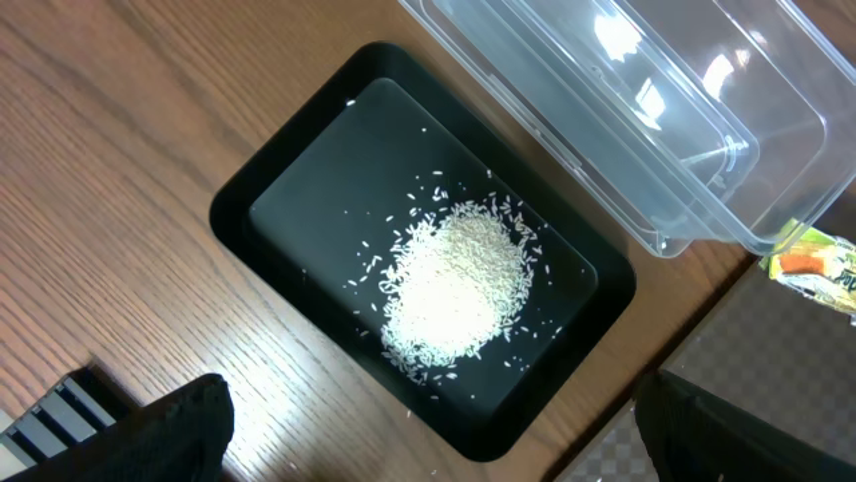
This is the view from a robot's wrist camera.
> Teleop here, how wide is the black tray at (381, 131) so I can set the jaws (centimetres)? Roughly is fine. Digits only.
20
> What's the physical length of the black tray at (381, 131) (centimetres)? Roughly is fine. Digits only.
29
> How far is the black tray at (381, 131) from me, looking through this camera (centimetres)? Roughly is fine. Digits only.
35
